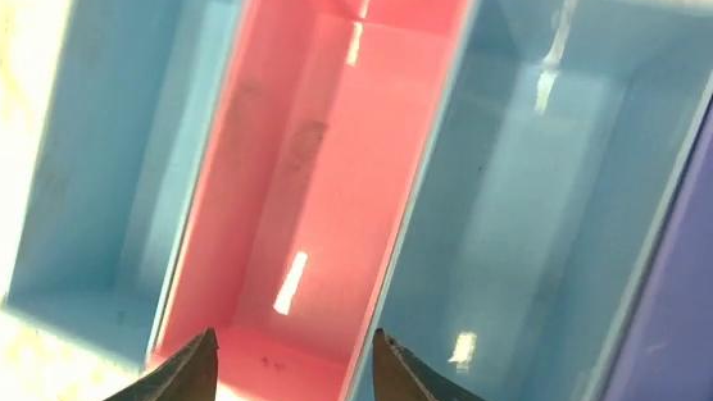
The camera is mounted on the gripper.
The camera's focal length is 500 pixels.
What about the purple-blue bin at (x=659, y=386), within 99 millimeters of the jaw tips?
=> no
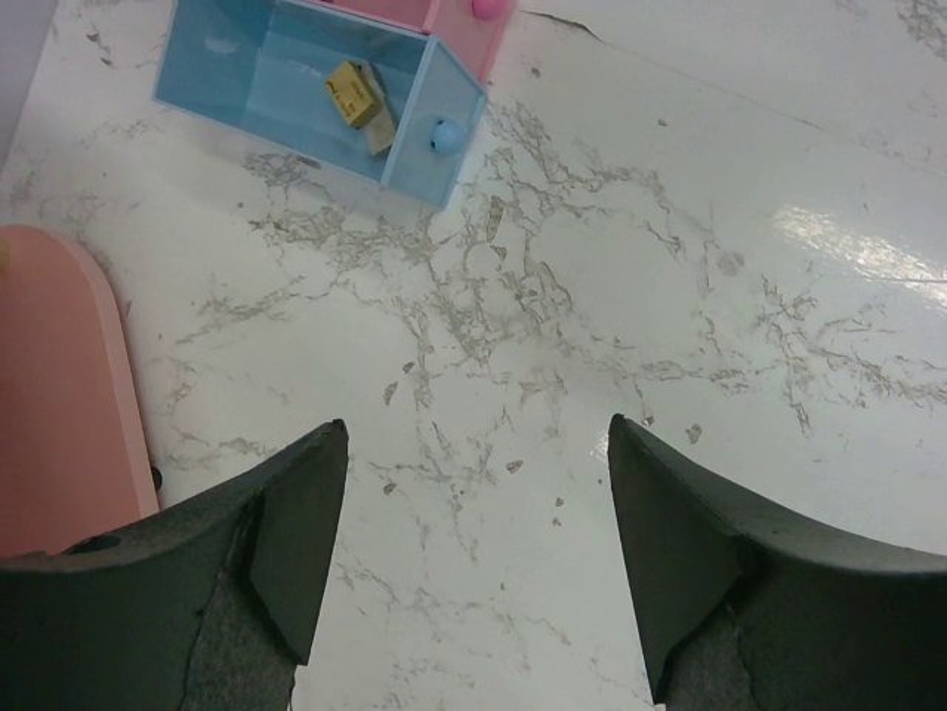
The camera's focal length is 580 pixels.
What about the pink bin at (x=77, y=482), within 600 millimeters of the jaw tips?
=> yes
